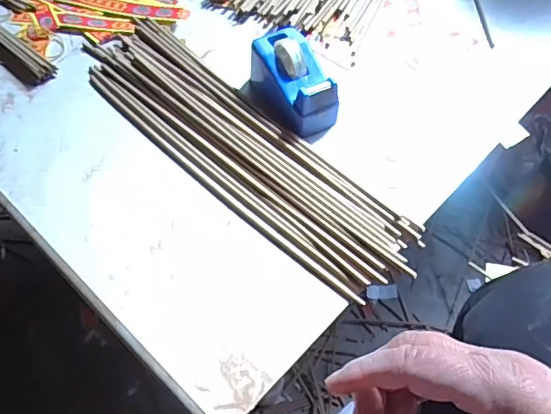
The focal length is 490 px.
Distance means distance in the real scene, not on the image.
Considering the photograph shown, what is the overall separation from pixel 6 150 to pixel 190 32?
0.23 metres

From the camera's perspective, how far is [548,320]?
1.325ft

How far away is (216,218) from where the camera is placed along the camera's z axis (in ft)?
1.42

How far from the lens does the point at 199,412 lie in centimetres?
34.5

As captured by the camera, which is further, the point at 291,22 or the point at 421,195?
the point at 291,22

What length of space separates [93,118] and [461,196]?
2.385 feet

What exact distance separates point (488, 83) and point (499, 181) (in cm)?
49.0

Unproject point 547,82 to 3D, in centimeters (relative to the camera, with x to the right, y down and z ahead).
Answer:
(30.0, -13.7, 53.5)

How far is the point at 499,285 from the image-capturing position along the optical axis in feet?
1.51

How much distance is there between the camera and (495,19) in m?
0.59

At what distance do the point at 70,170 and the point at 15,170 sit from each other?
47mm

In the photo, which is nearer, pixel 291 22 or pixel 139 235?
pixel 139 235

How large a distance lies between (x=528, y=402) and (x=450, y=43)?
483 mm

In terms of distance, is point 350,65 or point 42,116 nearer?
point 42,116

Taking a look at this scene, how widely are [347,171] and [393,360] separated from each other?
27.1 centimetres

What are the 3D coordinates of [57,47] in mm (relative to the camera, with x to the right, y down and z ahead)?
(-233, -171, 538)

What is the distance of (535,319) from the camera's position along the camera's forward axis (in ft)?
1.35

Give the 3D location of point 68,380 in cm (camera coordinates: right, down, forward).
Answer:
(-30.7, 25.8, 74.8)

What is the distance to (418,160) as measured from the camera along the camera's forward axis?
0.47 metres

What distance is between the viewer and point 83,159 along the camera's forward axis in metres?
0.46

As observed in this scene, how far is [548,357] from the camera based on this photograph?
1.280 feet

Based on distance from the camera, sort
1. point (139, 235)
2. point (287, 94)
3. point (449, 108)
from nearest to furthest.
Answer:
point (139, 235), point (287, 94), point (449, 108)

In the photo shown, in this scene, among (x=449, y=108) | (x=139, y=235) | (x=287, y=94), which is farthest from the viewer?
(x=449, y=108)
